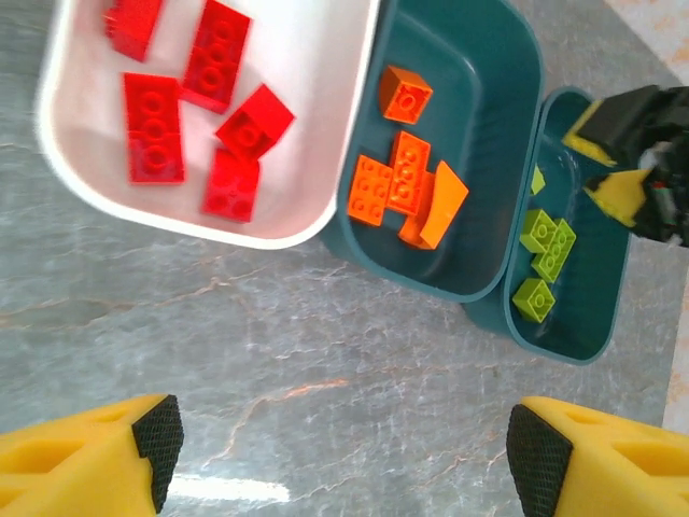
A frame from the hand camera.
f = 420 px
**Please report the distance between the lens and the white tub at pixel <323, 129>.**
About 29.9 cm.

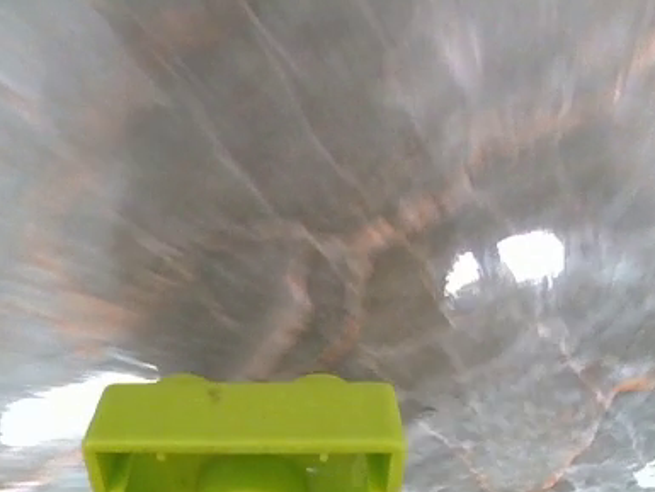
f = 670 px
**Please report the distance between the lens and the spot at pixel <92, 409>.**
About 10.6 cm.

